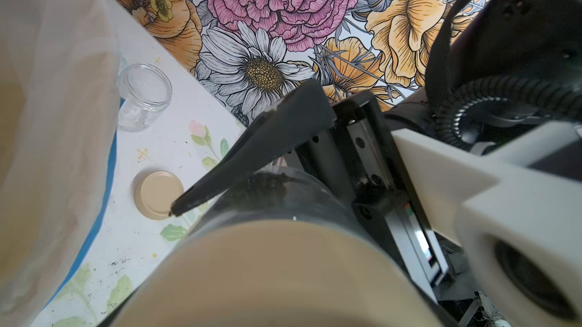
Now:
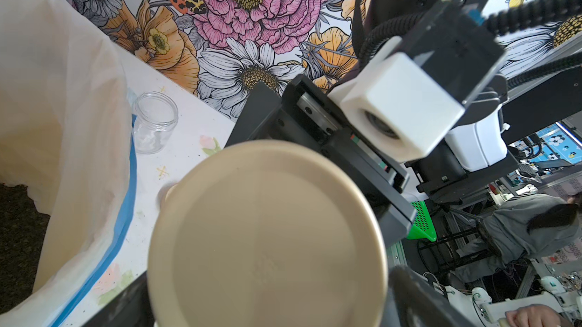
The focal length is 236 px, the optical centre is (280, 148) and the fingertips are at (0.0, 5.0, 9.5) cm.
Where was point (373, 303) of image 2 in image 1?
out of view
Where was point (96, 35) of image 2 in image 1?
out of view
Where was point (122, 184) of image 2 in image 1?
[94, 204]
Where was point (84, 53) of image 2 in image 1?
[68, 9]
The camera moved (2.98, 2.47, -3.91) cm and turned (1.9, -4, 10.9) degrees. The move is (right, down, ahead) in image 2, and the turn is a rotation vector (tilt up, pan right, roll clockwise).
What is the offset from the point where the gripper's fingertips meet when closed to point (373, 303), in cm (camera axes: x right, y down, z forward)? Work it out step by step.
In image 1: out of view, so can't triangulate
Estimated depth ≈ 7.6 cm
Right of the camera ≈ 3.0 cm
Down from the camera ≈ 4.7 cm
Offset = (right, down, depth) - fingertips = (3.0, 4.7, 7.6) - (0.0, 5.0, 9.5) = (3.0, -0.3, -1.9) cm
Between the fingers? maybe
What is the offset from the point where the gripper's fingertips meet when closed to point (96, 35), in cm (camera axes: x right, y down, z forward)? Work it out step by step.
In image 1: out of view, so can't triangulate
Estimated depth ≈ 21.5 cm
Right of the camera ≈ -16.8 cm
Down from the camera ≈ -9.6 cm
Offset = (right, down, depth) - fingertips = (-16.8, -9.6, 21.5) - (0.0, 5.0, 9.5) = (-16.8, -14.6, 12.0) cm
Between the fingers? no
